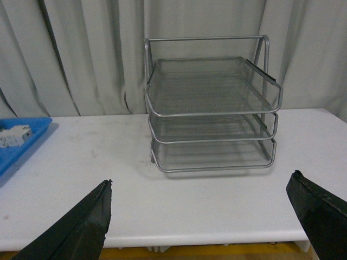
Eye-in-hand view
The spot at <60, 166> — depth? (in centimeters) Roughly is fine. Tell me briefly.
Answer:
Approximately 52 centimetres.
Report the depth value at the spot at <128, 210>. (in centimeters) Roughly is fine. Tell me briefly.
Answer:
The camera is 41 centimetres from the spot at <128, 210>.
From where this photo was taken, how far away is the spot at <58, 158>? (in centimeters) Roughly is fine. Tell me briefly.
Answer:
54 centimetres.
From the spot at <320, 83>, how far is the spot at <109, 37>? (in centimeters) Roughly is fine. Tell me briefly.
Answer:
About 65 centimetres apart.
